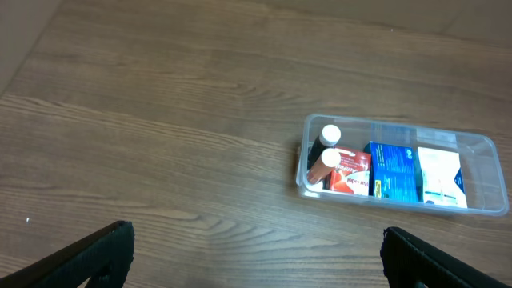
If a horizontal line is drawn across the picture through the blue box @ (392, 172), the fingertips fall below it.
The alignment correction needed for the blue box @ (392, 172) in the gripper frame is 9.6 in to the right and 7.0 in down.
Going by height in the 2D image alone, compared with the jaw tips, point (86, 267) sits lower.
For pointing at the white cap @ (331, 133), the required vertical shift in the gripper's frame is down.
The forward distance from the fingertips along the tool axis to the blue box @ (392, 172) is 12.9 in.
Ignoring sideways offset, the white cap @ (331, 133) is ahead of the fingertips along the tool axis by 11.7 in.
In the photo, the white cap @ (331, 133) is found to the right of the gripper.
